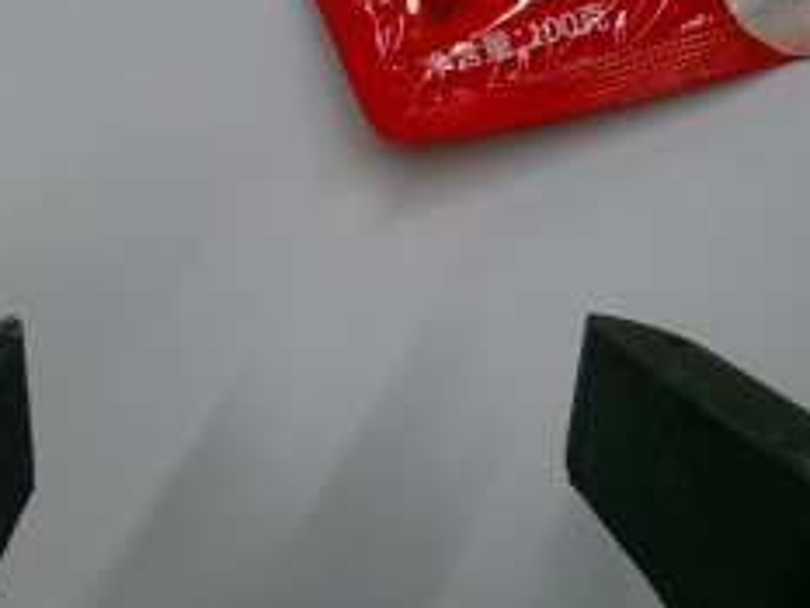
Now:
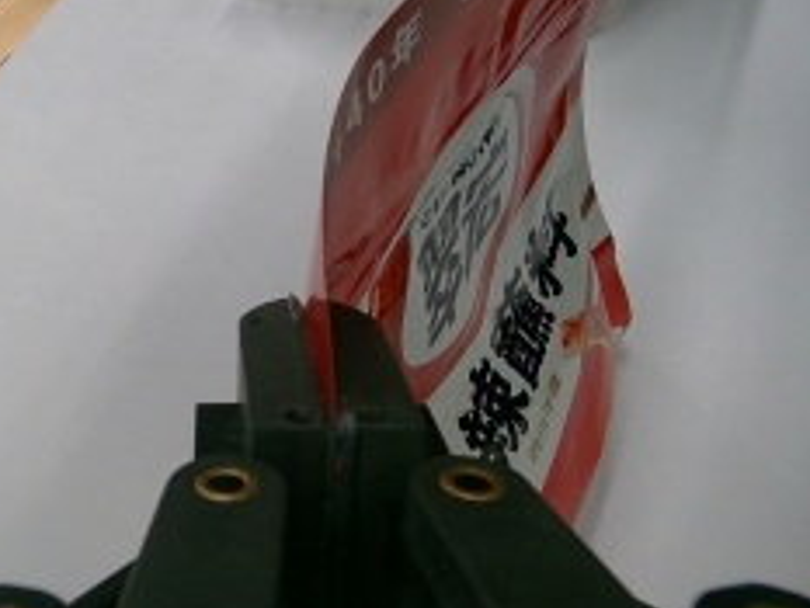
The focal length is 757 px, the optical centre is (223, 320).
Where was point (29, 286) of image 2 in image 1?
out of view
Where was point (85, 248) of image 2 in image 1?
out of view
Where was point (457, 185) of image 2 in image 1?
out of view
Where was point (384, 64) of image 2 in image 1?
moved
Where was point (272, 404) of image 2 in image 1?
on the gripper
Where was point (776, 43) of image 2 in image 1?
out of view
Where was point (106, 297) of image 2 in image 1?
out of view
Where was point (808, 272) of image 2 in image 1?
out of view
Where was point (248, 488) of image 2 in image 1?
on the gripper
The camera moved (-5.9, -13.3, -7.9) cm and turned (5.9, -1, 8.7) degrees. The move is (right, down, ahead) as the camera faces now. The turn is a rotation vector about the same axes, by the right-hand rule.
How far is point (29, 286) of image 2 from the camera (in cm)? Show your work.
Same point in image 1: out of view, so can't triangulate
Depth by eye: about 37.7 cm
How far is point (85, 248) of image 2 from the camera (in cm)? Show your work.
Same point in image 1: out of view, so can't triangulate
Depth by eye: about 38.1 cm
